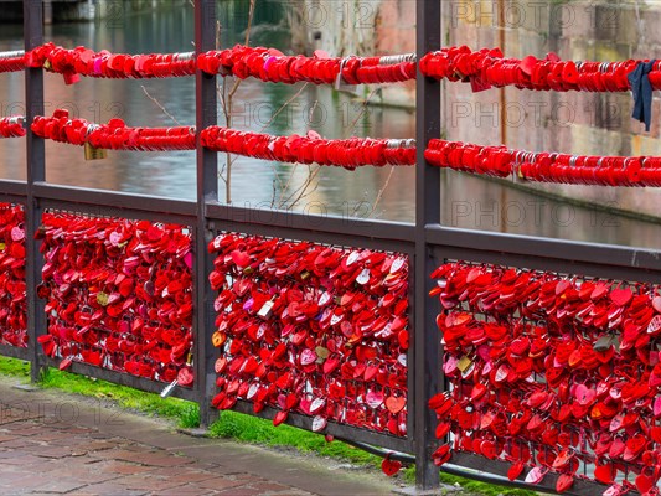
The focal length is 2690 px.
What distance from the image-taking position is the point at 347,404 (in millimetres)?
10246

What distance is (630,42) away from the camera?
28.1 metres

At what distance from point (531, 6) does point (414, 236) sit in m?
22.7

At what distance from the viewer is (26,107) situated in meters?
12.8

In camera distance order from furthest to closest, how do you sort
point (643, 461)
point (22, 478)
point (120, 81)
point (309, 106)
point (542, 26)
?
point (120, 81), point (309, 106), point (542, 26), point (22, 478), point (643, 461)

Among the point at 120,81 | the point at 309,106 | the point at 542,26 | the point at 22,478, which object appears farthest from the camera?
the point at 120,81

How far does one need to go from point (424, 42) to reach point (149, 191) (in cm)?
1919

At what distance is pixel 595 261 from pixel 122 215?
3.71m

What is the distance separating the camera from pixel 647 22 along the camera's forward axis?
89.7ft

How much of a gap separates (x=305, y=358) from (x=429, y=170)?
1100 millimetres

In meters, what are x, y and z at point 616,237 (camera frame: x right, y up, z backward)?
(2.76, 0.10, -25.97)

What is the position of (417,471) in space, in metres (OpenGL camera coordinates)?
(0.32, -0.82, -9.83)

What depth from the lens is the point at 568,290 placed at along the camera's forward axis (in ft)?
28.8

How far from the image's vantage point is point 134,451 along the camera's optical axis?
428 inches

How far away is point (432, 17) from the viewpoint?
9689 millimetres

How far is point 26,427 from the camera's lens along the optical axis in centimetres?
1153

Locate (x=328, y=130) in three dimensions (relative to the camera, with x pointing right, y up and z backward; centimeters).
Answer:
(-4, 175, -4010)

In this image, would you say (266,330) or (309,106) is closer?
(266,330)

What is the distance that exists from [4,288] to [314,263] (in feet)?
10.6

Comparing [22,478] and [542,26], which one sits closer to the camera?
[22,478]

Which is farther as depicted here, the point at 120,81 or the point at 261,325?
the point at 120,81

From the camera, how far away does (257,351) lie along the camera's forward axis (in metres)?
10.9

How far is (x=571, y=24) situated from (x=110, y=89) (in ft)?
68.3
